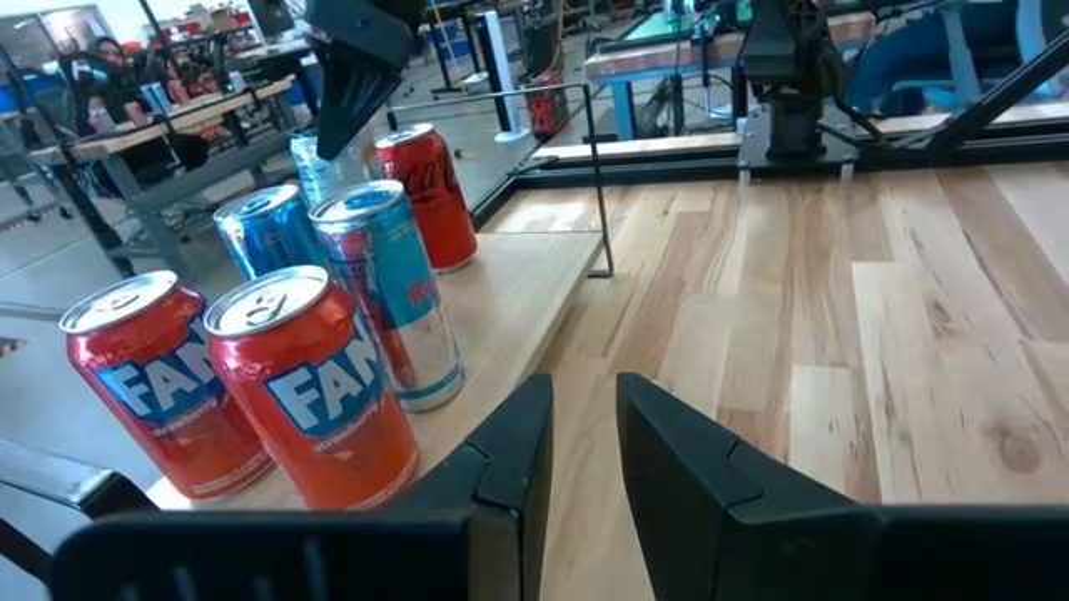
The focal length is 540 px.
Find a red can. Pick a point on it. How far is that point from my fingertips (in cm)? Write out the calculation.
Where the fingertips would meet: pixel (588, 400), depth ≈ 11.0 cm
Red can: pixel (413, 151), depth ≈ 44.1 cm
Forward = object depth − fingertip depth = 44.1 − 11.0 = 33.1 cm
Right of the fingertips ≈ -11.2 cm
Down from the fingertips ≈ -14.5 cm
Total distance = √(forward² + right² + down²) = √(33.1² + (-11.2)² + (-14.5)²) = 37.8 cm
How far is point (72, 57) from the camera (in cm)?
273.8
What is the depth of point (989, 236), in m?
0.450
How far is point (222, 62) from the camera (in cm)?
334.4
